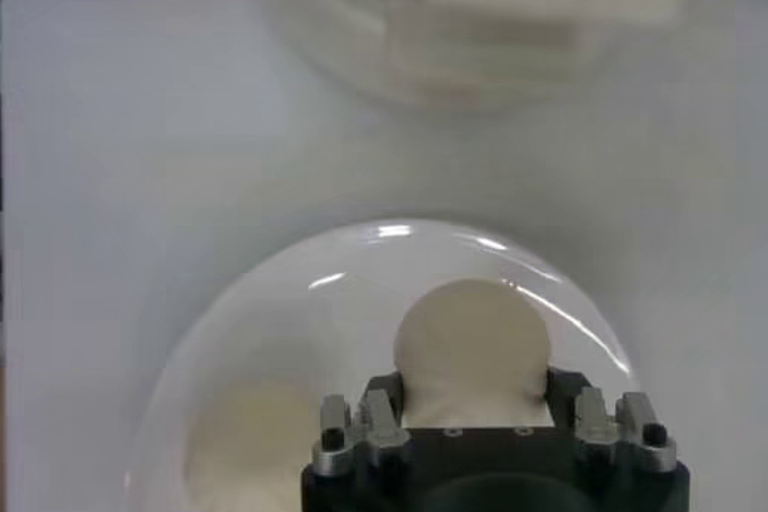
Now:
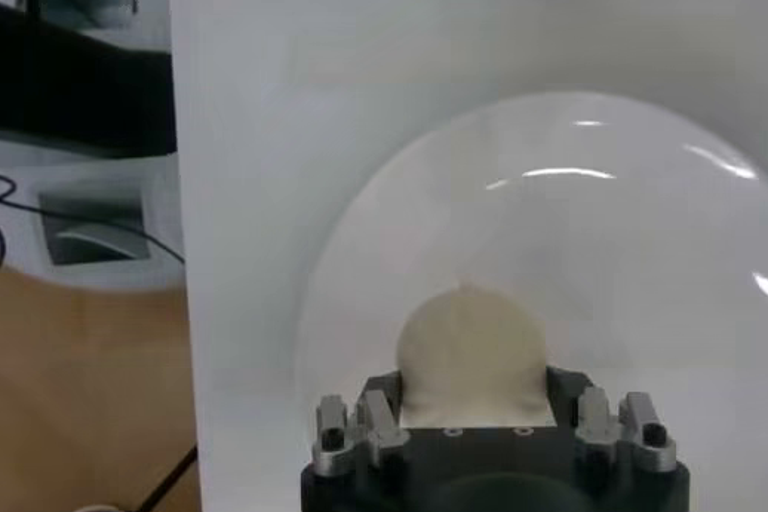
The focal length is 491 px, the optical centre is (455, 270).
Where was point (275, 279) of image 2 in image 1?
[111, 397]
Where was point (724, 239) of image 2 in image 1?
[558, 355]
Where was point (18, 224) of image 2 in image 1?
out of view
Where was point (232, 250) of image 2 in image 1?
[62, 366]
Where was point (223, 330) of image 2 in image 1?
[46, 453]
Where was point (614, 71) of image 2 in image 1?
[463, 193]
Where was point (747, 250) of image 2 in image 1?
[579, 364]
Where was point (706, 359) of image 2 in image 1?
hidden
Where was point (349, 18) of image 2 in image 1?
[203, 131]
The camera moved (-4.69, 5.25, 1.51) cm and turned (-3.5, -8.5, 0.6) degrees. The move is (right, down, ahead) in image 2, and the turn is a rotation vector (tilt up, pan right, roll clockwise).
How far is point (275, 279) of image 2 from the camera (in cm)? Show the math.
Match in image 1: (111, 397)
Lens distortion: small
Without the rotation = (111, 397) rotated by (3.5, 8.5, -0.6) degrees = (215, 359)
Shift in y = 359 - 279 = 80 px
Pixels from centre = 359 - 270 = 89 px
Depth = (focal length · move down - pixels from centre · move ahead) / shift = (491 · 5.25 - 89 · 1.51) / 80 = (2577.75 - 134.39) / 80 = 2443.36 / 80 = 30.5 cm
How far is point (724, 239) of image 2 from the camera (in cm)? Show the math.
Match in image 1: (558, 355)
Lens distortion: small
Without the rotation = (558, 355) rotated by (3.5, 8.5, -0.6) degrees = (637, 326)
Shift in x = 637 - 724 = -87 px
Pixels from centre = 637 - 455 = 182 px
Depth = (focal length · move right - pixels from centre · move ahead) / shift = (491 · (-4.69) - 182 · 1.51) / (-87) = (-2302.79 - 274.82) / (-87) = -2577.61 / (-87) = 29.6 cm
